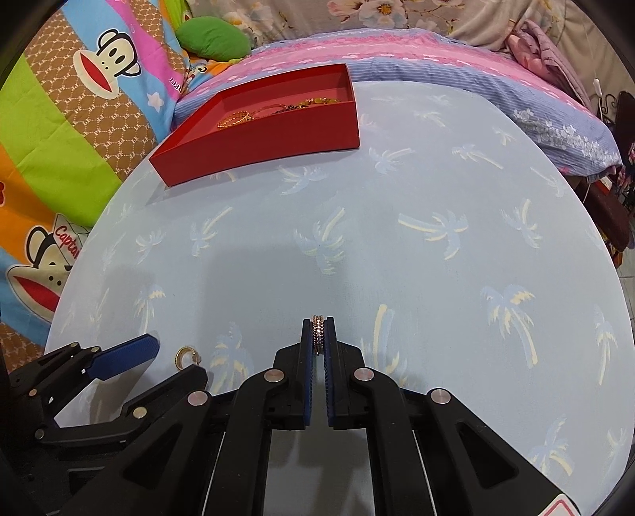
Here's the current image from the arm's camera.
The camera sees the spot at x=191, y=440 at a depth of 5 centimetres.
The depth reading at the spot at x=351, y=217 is 17 centimetres.
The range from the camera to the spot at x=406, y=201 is 17 centimetres.
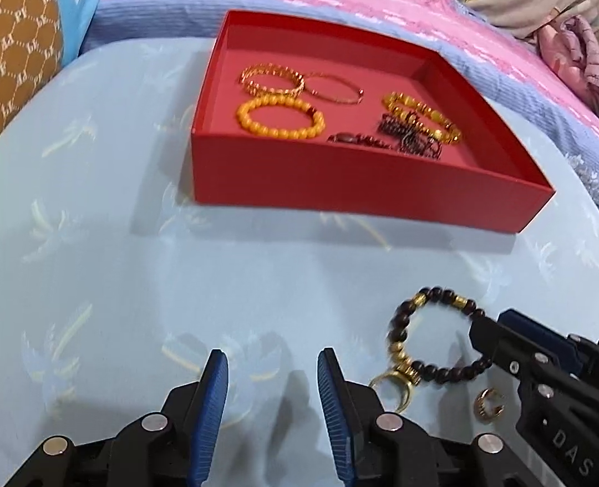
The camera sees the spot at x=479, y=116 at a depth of 27 centimetres.
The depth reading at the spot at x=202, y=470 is 7 centimetres.
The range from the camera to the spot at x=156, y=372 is 13 centimetres.
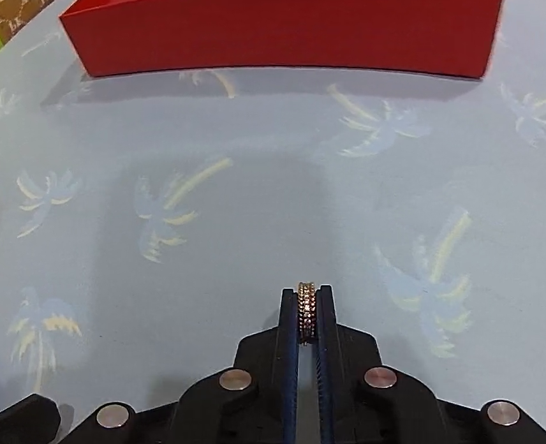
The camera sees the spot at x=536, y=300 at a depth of 11 centimetres.
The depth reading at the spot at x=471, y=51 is 16 centimetres.
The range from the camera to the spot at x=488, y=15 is 14 centimetres.
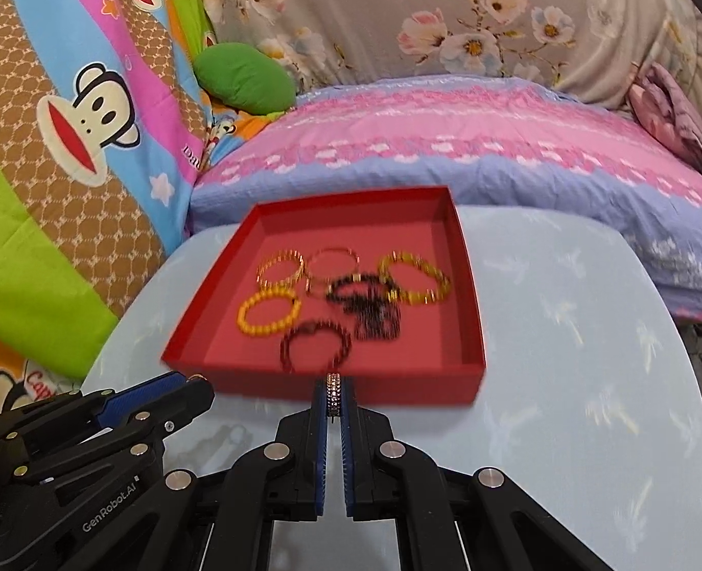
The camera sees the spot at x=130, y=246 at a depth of 38 centimetres.
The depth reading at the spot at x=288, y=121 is 76 centimetres.
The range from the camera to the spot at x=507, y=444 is 17 centimetres.
